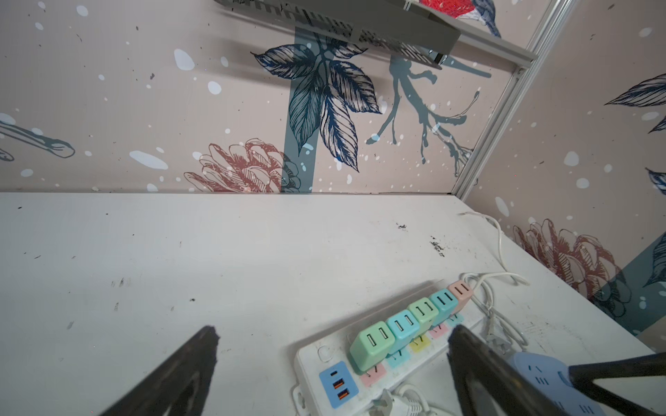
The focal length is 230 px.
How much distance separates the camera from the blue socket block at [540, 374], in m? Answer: About 0.316 m from the camera.
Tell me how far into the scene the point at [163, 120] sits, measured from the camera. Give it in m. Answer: The depth is 0.464 m.
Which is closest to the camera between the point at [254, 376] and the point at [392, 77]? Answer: Closer: the point at [254, 376]
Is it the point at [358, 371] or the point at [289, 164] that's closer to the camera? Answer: The point at [358, 371], by the look of it.
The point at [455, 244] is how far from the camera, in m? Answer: About 0.581 m from the camera.
